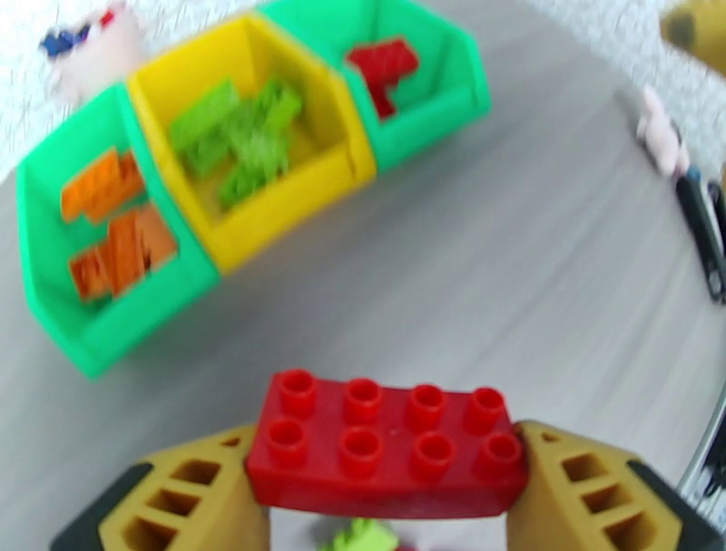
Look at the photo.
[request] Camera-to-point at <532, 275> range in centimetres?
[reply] 26.3
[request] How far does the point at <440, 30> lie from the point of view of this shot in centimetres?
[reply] 25.9
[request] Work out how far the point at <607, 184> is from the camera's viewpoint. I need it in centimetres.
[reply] 30.6
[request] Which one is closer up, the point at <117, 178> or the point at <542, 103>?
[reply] point at <117, 178>
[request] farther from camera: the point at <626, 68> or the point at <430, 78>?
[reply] point at <626, 68>
